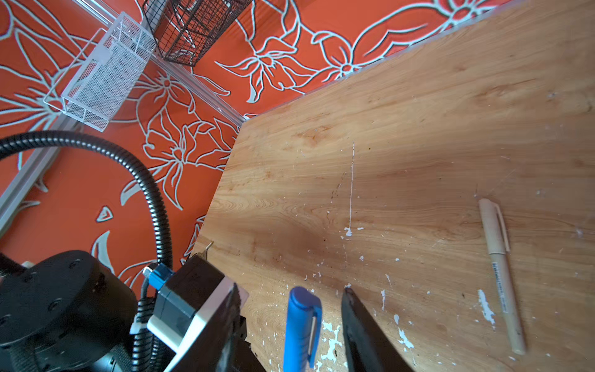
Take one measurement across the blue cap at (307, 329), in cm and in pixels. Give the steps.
True span ~ 1.7 cm
Edge pixels: (285, 328), (320, 331)
Apparent span = sqrt((320 - 285)**2 + (331 - 328)**2) = 35 px
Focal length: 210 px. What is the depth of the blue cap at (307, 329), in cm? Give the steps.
Depth = focal length * true span / apparent span = 210 * 1.7 / 35 = 10.2 cm
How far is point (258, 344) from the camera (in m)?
0.374
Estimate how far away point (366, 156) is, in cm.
38.7
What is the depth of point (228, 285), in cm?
12.9
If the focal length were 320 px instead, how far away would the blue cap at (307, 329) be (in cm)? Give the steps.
Depth = focal length * true span / apparent span = 320 * 1.7 / 35 = 15.5 cm
